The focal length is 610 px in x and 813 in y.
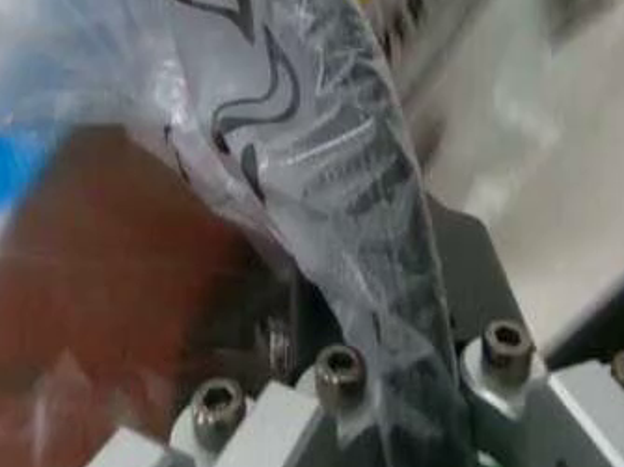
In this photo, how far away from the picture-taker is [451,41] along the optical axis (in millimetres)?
356

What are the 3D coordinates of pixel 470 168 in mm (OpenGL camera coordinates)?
(101, 31, -385)

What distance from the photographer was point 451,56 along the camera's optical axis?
0.36m

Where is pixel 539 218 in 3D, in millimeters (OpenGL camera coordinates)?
(157, 8, -419)

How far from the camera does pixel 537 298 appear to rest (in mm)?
483

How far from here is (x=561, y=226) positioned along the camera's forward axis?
436 millimetres

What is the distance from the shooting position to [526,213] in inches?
16.06

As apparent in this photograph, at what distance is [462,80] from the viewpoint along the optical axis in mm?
365

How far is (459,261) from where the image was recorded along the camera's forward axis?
0.11 meters

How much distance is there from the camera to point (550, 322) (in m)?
0.50

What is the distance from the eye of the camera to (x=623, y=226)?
17.89 inches

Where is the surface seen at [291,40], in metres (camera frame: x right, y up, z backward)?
(-0.003, 0.024, -0.099)
